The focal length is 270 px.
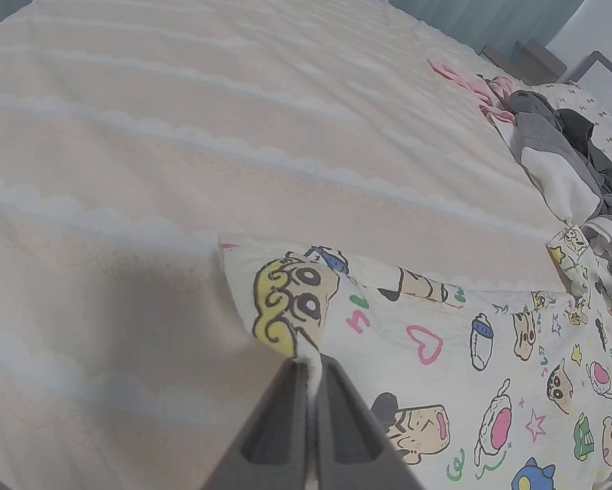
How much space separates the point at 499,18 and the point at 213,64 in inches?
68.40

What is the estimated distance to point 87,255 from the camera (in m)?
0.111

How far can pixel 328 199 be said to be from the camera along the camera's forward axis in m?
0.179

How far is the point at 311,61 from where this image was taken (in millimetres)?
270

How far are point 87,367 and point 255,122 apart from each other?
7.28 inches

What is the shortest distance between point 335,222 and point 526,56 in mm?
1915

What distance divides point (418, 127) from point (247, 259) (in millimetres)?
264

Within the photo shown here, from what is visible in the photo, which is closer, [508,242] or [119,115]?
[119,115]

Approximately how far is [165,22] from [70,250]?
28.2cm

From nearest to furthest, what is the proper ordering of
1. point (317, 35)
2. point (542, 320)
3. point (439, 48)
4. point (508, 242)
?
point (542, 320) < point (508, 242) < point (317, 35) < point (439, 48)

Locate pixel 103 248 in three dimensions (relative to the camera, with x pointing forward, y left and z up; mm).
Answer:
(116, 100, -4)

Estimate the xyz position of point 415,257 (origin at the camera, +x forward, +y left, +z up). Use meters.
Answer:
(0.181, -0.076, -0.010)

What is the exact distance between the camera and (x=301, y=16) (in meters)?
0.344

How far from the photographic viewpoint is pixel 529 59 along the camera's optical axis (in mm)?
1066

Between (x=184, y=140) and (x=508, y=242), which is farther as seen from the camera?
(x=508, y=242)

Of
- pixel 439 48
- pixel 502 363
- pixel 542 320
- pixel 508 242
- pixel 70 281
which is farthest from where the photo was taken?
pixel 439 48

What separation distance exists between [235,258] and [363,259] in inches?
2.81

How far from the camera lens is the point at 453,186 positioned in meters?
0.244

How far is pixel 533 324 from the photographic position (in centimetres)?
17.6

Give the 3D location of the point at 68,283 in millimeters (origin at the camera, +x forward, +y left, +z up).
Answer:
(102, 111, -21)

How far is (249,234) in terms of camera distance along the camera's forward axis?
147 mm

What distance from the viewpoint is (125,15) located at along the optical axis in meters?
0.214

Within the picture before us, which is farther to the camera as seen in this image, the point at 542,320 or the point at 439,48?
the point at 439,48
